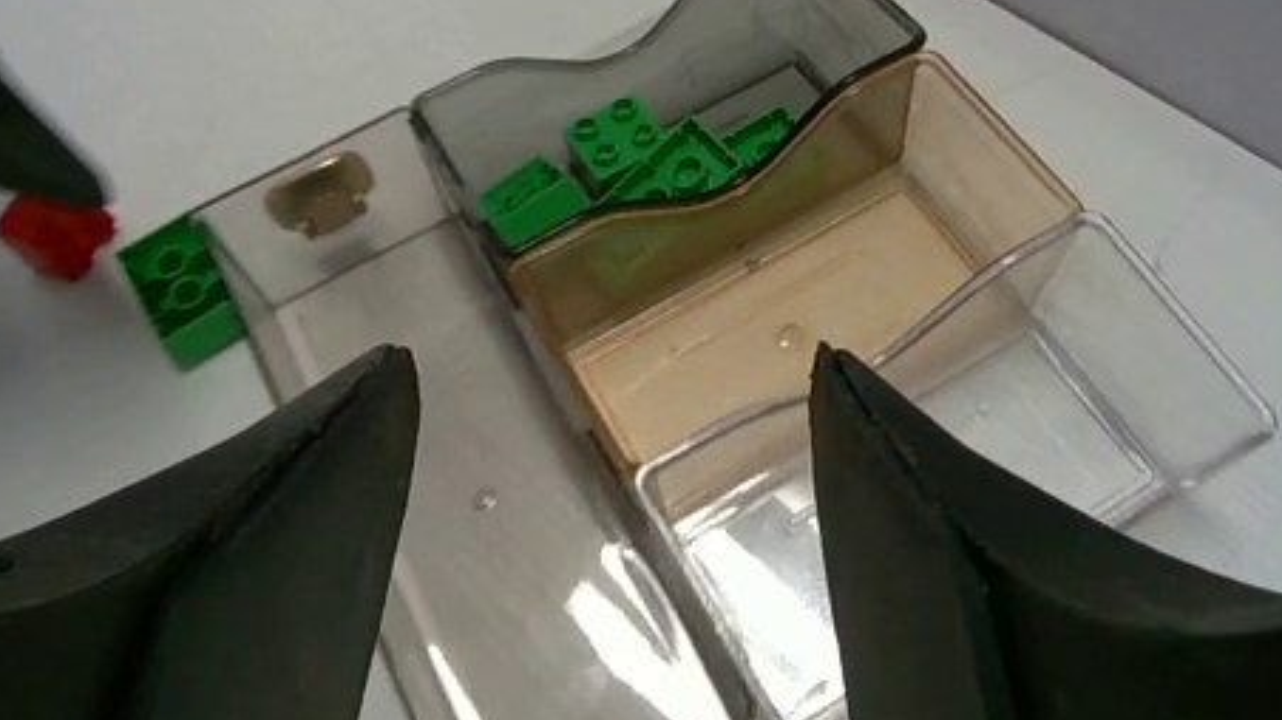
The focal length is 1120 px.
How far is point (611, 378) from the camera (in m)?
0.389
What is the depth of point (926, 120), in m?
0.388
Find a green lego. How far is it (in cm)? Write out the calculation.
Position in the image: (168, 265)
Endpoints: (155, 233), (214, 353)
Apparent size = √((214 − 155)² + (353 − 233)²) = 134 px
Real size ≈ 5.1 cm
Depth = focal length × real size ÷ apparent size = 1120 × 5.1 ÷ 134 = 42.6 cm
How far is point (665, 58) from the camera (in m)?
0.423
